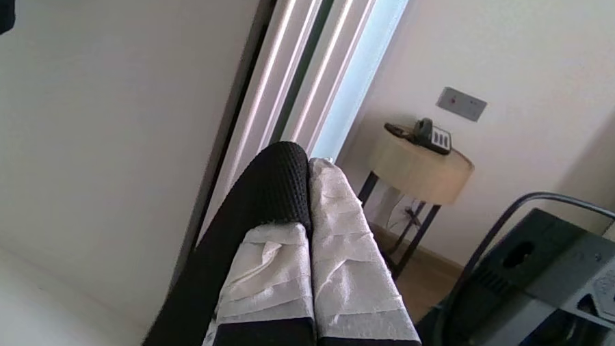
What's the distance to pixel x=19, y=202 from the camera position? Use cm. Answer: 56.0 cm
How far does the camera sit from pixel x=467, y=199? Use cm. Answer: 223.8 cm
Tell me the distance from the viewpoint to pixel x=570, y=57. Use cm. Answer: 197.5 cm
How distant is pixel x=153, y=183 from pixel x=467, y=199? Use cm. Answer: 198.2 cm
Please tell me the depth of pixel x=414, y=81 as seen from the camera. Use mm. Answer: 2125 mm
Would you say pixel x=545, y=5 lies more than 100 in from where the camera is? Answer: no
